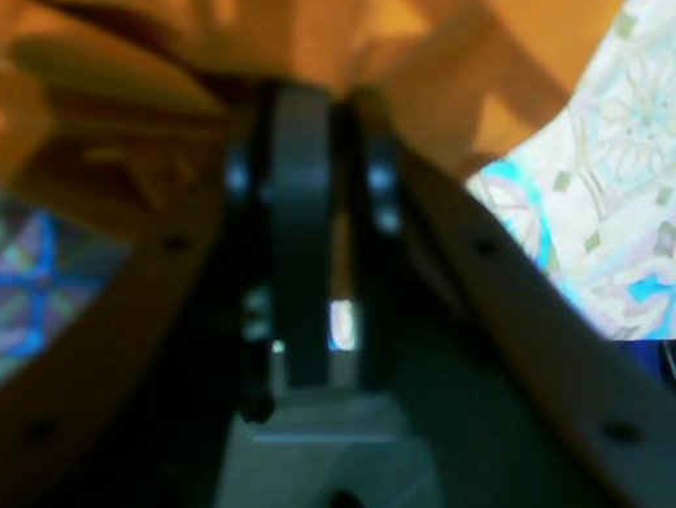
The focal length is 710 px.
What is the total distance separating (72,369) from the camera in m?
0.066

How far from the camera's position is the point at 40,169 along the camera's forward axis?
14.0 cm

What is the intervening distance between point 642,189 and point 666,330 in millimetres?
79

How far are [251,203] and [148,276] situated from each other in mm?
23

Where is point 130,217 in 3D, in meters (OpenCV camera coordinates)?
(-0.044, -0.008, 0.149)

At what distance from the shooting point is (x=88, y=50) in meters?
0.125

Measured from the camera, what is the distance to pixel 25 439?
5.7 cm

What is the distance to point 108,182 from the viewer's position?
14.5 centimetres

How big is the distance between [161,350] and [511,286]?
0.037 m

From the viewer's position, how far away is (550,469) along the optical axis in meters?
0.063

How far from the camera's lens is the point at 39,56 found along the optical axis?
0.125 m

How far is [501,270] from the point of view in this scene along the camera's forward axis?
7.9 centimetres

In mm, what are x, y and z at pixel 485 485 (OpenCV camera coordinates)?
(15, 24, 77)

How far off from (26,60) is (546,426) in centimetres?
10.9

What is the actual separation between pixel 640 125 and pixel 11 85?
0.200 metres

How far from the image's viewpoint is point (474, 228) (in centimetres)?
8.7

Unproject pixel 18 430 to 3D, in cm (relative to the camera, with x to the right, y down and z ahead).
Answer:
(-2.6, 1.4, 5.8)

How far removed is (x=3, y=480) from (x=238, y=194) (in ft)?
0.164
